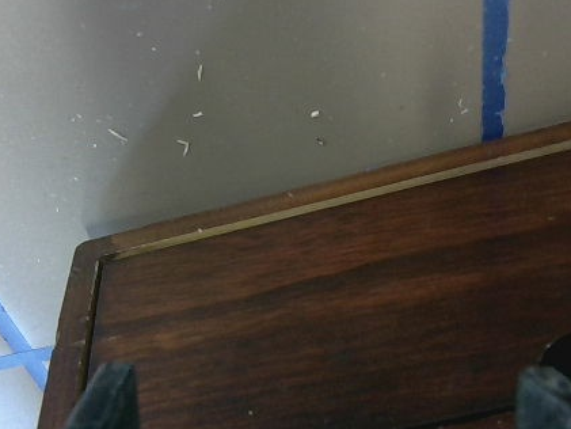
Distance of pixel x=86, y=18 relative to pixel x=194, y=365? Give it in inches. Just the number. 4.9
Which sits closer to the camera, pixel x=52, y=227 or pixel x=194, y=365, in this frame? pixel x=194, y=365
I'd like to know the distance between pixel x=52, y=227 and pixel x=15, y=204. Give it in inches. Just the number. 0.7
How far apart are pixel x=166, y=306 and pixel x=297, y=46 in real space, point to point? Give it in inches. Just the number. 4.3
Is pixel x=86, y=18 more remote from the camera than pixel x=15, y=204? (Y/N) N
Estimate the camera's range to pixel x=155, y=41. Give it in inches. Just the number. 8.9
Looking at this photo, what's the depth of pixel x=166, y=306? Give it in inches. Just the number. 9.4
